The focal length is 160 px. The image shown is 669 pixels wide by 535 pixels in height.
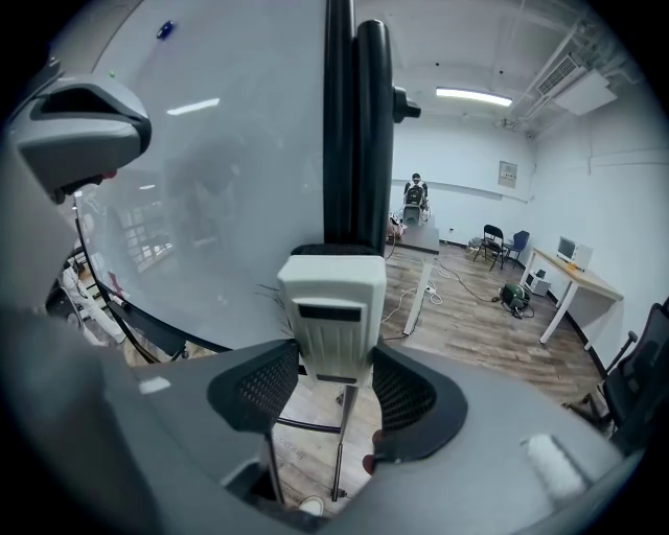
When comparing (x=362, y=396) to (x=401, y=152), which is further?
(x=401, y=152)

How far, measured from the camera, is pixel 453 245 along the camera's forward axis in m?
3.404

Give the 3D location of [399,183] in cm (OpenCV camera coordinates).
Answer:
(160.0, -203.8, 349.2)

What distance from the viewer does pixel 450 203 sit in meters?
3.063

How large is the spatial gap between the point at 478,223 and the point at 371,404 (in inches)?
164.32

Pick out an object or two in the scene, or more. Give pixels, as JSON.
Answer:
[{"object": "black frame post", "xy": [342, 126]}, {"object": "wiper", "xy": [332, 308]}]

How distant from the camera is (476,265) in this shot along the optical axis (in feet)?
7.684

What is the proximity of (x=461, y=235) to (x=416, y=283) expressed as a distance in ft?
8.529

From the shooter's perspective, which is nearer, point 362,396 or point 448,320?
point 362,396

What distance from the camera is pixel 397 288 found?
1.776 m

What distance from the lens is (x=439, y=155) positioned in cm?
271.6

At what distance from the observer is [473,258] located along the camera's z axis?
264.0 centimetres

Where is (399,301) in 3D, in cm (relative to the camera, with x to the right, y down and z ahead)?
(67.7, 37.5, 156.4)

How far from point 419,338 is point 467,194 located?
357.1 cm

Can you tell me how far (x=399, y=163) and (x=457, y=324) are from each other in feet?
12.017

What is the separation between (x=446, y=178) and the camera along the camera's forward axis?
9.395ft

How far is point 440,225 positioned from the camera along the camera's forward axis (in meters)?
3.386

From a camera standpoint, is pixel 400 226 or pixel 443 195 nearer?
pixel 400 226
